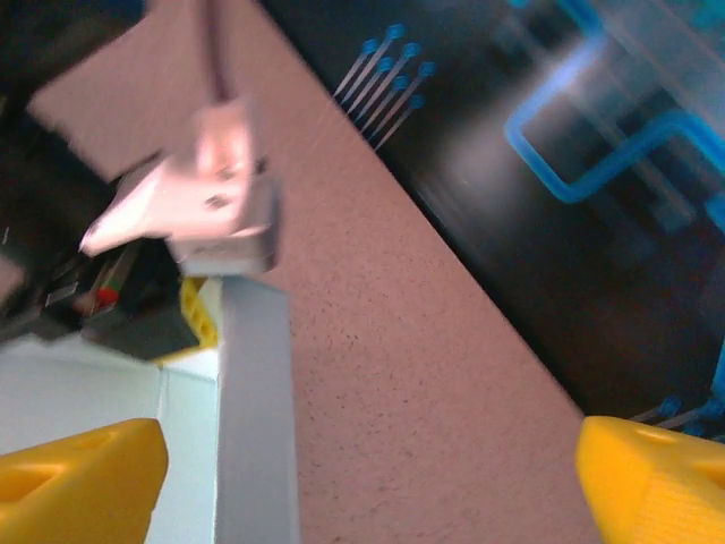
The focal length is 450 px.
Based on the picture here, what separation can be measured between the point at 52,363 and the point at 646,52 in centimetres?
58.8

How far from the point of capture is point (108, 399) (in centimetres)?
25.3

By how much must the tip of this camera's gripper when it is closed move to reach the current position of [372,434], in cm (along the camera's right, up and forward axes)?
(0.5, -9.1, 26.0)

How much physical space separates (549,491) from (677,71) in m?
0.446

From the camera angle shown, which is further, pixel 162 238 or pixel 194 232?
pixel 162 238

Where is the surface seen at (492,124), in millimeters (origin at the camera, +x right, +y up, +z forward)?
(164, 196, 567)

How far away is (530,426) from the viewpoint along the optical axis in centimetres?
48.7

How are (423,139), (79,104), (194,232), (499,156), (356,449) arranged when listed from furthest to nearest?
(423,139) → (499,156) → (79,104) → (356,449) → (194,232)

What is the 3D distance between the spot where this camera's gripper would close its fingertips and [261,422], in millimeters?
101

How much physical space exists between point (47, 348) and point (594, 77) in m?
0.565

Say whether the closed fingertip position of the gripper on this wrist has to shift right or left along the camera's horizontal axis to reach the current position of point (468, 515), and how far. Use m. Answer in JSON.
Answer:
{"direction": "right", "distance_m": 0.085}

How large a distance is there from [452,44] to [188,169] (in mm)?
497

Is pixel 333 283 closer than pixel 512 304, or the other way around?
pixel 333 283

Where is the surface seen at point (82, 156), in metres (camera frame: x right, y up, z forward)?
(-0.125, 0.053, 0.194)

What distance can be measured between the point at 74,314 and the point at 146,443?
122 mm

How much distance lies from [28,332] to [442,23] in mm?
578

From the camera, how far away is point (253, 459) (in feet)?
0.555

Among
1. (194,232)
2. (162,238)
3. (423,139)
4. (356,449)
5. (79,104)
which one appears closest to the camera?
(194,232)

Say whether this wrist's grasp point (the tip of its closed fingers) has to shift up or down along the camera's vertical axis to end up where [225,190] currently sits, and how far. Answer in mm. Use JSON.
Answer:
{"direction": "up", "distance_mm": 69}

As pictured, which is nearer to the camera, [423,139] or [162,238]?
[162,238]

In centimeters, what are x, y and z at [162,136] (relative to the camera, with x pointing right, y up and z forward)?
(-18.5, 12.8, 40.4)

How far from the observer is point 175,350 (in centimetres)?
22.9

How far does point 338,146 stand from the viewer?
58.8 cm

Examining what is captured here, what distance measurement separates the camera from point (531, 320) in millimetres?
598

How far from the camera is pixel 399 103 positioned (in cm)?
63.3

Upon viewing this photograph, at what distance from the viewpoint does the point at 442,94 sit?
1.950 ft

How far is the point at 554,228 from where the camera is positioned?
553 mm
